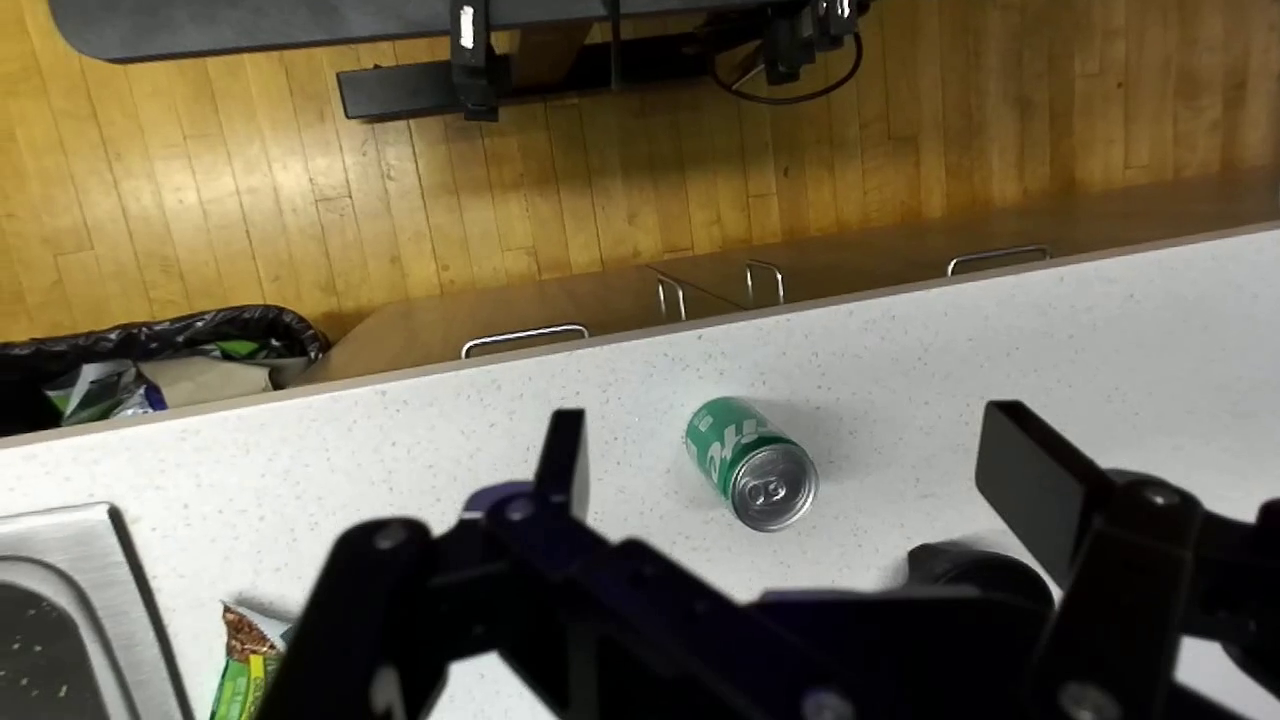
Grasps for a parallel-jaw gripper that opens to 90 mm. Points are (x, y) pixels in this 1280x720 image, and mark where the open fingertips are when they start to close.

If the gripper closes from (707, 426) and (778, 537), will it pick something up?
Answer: Yes

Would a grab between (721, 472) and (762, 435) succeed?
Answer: No

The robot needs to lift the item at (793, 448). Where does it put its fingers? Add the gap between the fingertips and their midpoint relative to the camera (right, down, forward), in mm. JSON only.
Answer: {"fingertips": [[713, 517], [802, 426]], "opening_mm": 76, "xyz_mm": [68, 67, 442]}

